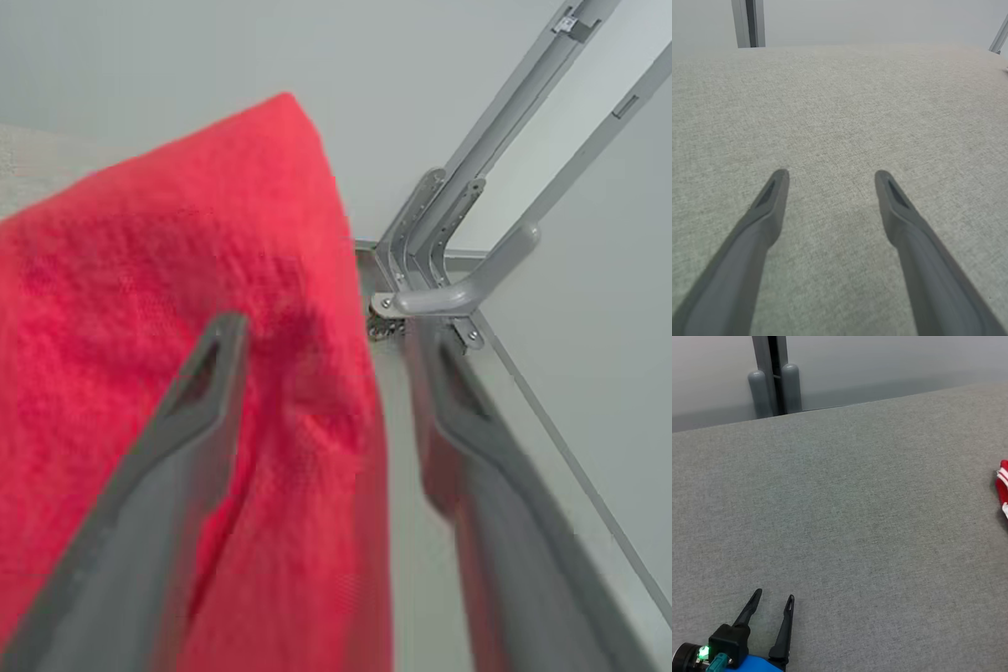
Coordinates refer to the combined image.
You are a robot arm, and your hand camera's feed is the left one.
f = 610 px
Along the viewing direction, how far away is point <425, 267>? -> 103.0 cm.
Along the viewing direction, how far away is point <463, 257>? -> 107.4 cm.
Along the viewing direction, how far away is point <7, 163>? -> 33.4 cm.
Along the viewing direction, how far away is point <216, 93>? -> 68.4 cm.
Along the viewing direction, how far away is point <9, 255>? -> 14.4 cm.
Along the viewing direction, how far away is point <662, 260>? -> 78.8 cm.
